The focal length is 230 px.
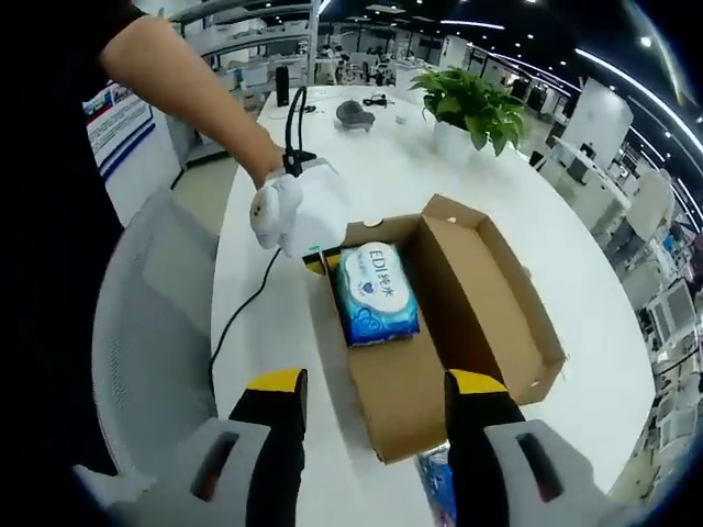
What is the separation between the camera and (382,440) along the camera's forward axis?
0.753ft

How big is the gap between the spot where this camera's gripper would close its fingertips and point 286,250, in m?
0.123

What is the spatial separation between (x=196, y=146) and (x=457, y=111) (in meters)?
2.777

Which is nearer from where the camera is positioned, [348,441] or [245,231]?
[348,441]

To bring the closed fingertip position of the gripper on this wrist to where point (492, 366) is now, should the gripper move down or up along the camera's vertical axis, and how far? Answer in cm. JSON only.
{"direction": "down", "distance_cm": 5.6}

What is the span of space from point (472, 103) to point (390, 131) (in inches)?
13.42

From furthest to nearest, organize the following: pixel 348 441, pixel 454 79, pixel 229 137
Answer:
pixel 454 79
pixel 348 441
pixel 229 137

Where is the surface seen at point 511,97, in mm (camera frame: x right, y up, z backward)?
(393, 474, -418)

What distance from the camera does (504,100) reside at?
0.429 metres

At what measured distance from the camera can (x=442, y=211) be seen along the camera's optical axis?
0.346m

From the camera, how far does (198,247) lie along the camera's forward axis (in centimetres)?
33.4

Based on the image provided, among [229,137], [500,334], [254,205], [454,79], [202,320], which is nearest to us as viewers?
[254,205]

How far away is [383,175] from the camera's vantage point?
0.549 m

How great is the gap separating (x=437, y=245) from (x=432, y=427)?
24.8 cm

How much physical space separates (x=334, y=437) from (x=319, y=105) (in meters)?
1.185

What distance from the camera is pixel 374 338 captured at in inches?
10.91

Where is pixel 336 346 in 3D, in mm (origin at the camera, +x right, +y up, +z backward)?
(-44, -105, -300)

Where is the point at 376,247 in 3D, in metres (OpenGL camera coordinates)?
(0.010, 0.029, -0.327)

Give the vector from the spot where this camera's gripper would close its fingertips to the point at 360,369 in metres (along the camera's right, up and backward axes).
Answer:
(-0.022, -0.076, -0.155)

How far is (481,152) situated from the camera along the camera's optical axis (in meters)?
0.771

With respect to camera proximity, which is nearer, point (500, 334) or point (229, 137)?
point (229, 137)

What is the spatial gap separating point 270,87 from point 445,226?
2259mm

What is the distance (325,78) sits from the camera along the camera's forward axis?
13.159ft

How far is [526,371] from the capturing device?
0.778ft

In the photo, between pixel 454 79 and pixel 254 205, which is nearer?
pixel 254 205

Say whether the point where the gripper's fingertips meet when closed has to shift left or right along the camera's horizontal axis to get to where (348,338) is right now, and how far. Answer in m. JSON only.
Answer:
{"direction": "left", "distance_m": 0.036}

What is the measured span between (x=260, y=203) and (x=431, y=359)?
28.3 cm
